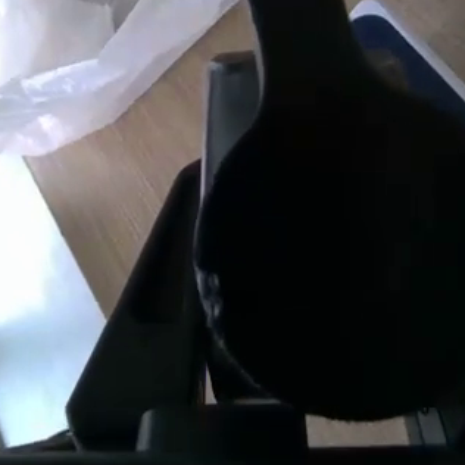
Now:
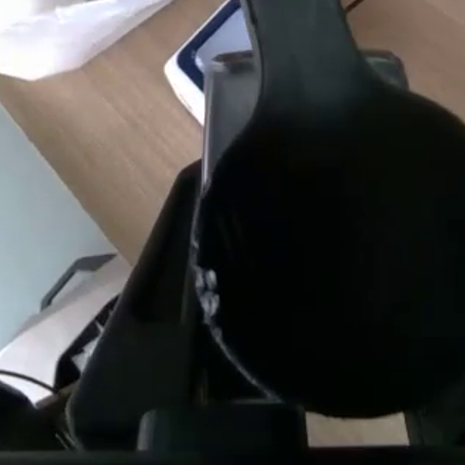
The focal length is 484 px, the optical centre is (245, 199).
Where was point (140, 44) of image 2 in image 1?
[196, 82]
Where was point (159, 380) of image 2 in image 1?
on the gripper
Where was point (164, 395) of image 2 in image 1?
on the gripper
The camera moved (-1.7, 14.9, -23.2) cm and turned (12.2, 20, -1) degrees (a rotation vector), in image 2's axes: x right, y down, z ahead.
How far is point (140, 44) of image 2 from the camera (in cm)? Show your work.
Same point in image 1: (196, 82)
Lens distortion: small
With the camera's turn undone = (196, 82) rotated by (-12.2, -20, 1) degrees = (16, 179)
Parallax in y = 179 − 44 = 135 px
Pixels from centre = 179 − 199 = -20 px
Depth = (focal length × move down − pixels from centre × move ahead) / parallax = (484 × 14.9 − (-20) × (-23.2)) / 135 = (7211.6 − 464) / 135 = 6747.6 / 135 = 50.0 cm
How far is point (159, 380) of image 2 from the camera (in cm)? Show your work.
Same point in image 1: it moves with the camera, so can't triangulate
Estimated depth ≈ 7.3 cm
